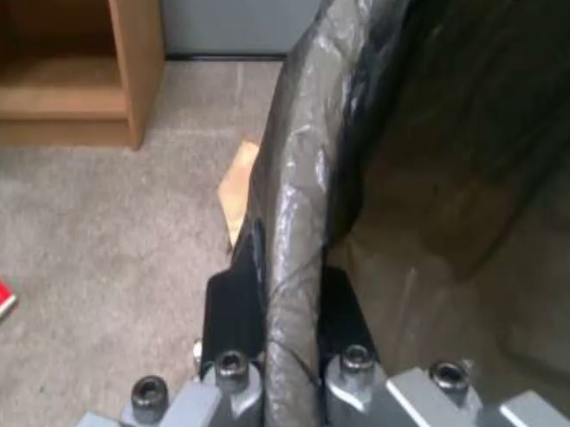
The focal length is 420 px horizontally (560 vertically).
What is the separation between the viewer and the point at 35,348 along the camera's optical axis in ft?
1.89

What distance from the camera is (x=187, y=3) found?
1039 millimetres

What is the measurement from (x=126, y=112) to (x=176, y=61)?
296 mm

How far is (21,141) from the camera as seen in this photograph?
2.826 feet

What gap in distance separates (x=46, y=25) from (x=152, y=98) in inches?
13.50

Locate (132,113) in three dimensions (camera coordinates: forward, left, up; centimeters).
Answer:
(82.9, 31.0, 15.1)

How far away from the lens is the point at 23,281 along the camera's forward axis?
2.118ft

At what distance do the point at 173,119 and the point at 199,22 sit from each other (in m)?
0.24

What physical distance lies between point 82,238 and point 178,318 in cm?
23.0

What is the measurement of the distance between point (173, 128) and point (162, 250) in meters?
0.29

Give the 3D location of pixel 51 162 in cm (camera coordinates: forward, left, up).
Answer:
(82.8, 48.6, 8.1)

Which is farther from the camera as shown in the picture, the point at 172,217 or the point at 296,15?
the point at 296,15

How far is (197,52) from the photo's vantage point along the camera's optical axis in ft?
3.62

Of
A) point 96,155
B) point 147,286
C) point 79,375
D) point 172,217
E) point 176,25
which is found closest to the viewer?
point 79,375

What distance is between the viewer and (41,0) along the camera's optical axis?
995mm

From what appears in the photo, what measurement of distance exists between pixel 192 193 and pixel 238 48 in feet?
1.41

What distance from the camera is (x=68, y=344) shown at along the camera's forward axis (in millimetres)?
585

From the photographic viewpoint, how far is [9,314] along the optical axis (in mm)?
607

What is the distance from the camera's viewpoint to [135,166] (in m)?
0.83

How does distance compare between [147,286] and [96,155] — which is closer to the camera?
[147,286]

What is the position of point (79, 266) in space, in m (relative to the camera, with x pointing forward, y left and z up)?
(0.671, 0.348, -0.066)

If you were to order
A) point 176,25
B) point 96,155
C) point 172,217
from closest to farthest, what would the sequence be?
point 172,217
point 96,155
point 176,25

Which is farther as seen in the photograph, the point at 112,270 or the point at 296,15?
the point at 296,15
